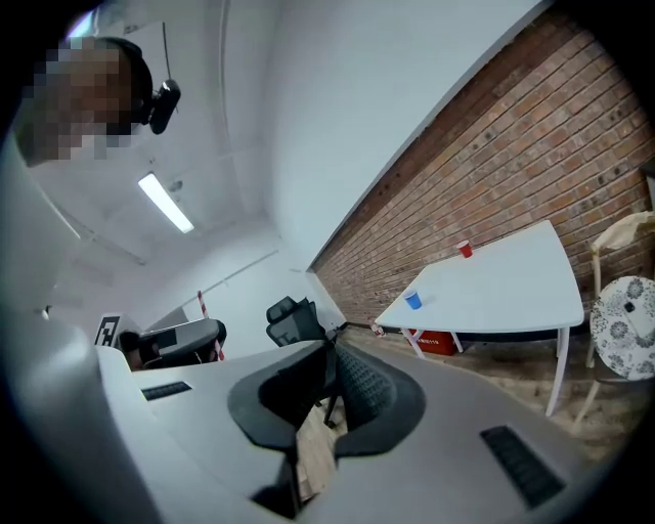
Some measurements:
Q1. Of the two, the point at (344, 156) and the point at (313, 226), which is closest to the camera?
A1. The point at (344, 156).

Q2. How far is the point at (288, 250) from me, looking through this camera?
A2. Roughly 3.33 m.

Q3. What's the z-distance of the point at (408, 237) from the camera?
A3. Roughly 1.10 m.

